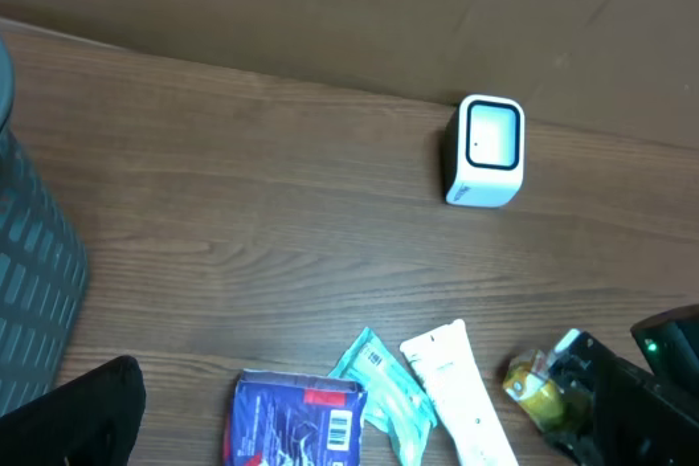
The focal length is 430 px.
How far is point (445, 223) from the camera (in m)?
0.56
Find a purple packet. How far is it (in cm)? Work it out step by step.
Location: (294, 426)
Opposite edges: (229, 418), (362, 418)
Size in the image = 362 − 229 = 133 px
True size ≈ 11.7 cm
Depth = focal length × true size ÷ size in the image = 430 × 11.7 ÷ 133 = 37.8 cm
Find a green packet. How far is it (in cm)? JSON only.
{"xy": [400, 413], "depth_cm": 43.3}
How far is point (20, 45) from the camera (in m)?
0.54
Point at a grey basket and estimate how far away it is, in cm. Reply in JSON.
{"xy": [11, 252], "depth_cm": 27.8}
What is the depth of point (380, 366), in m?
0.45
